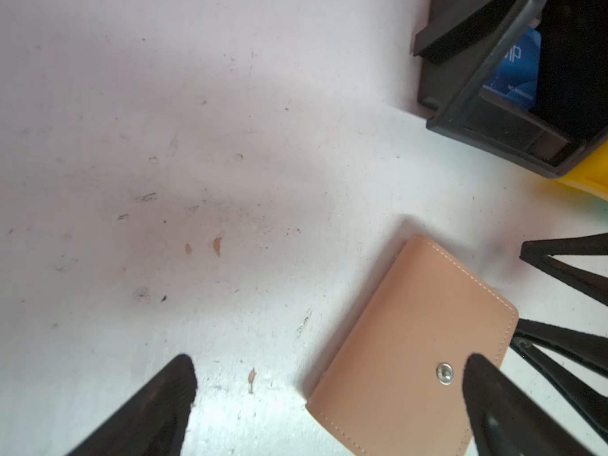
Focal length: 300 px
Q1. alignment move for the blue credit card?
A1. right 0.131 metres, up 0.065 metres

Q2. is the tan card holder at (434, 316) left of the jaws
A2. no

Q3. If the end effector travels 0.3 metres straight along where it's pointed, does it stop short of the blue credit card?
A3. no

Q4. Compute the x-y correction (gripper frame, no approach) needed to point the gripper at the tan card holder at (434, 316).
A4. right 0.059 metres, down 0.036 metres

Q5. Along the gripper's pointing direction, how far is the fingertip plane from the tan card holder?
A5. 0.057 metres

